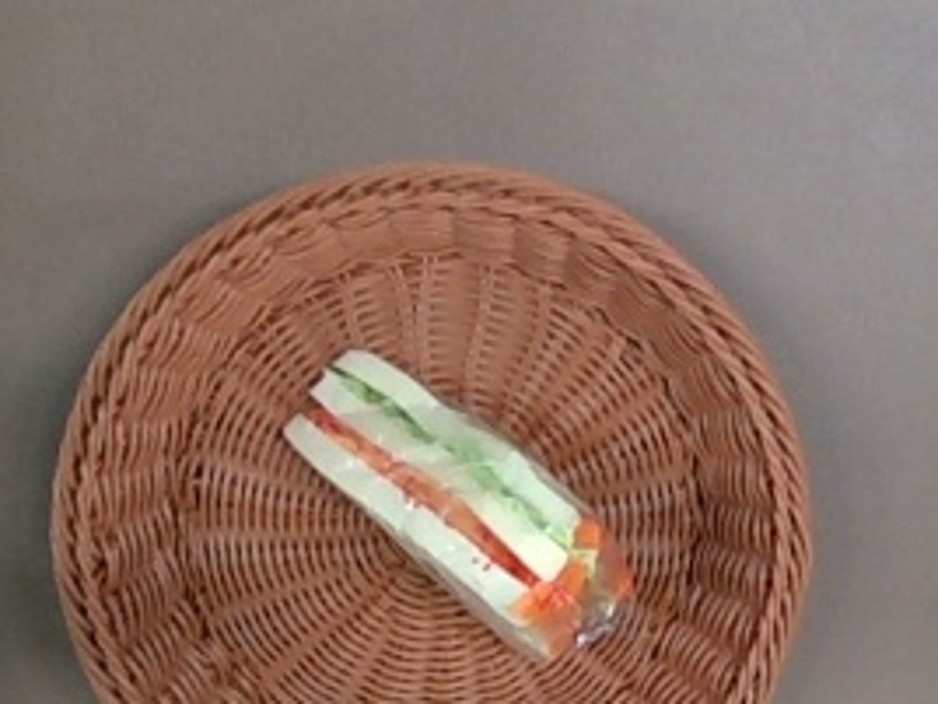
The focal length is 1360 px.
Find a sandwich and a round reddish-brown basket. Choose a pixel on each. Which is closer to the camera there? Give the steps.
Sandwich: pixel (453, 502), depth ~ 47.8 cm
Round reddish-brown basket: pixel (155, 649), depth ~ 55.4 cm
Compare the depths: 47.8 < 55.4
Closer to the camera: sandwich
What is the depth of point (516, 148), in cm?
54.8
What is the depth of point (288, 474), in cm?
56.3
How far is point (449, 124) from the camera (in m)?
0.545
